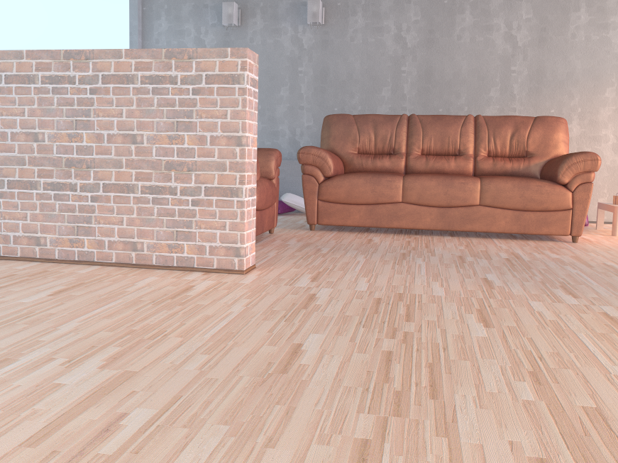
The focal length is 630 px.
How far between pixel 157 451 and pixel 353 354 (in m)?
0.76

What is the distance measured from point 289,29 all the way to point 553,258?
387 cm

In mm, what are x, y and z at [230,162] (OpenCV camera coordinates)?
(-370, -327, 2947)

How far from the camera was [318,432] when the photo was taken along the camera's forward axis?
4.23ft

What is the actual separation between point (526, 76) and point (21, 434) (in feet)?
19.3

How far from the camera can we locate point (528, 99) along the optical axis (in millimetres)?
6126

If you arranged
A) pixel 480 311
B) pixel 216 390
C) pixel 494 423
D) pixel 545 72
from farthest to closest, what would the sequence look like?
pixel 545 72 > pixel 480 311 > pixel 216 390 > pixel 494 423

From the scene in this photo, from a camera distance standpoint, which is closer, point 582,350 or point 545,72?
point 582,350

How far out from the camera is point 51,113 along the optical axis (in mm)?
3082

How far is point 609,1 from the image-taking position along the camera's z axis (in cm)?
591

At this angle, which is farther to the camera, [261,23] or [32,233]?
[261,23]

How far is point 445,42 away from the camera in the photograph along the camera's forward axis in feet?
20.4

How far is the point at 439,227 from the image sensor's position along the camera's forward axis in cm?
469

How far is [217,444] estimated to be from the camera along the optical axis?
122 cm

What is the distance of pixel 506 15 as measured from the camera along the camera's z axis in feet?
19.9

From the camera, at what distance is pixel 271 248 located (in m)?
3.87

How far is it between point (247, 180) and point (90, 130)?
2.69ft

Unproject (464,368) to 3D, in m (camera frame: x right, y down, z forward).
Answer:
(0.42, 0.37, 1.72)

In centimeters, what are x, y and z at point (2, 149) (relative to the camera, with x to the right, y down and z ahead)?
(-155, -42, 315)

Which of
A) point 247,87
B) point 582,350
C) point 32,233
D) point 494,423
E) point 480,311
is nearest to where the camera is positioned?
point 494,423

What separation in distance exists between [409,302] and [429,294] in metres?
0.19

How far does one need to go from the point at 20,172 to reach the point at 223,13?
12.5ft

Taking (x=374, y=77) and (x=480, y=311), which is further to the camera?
(x=374, y=77)
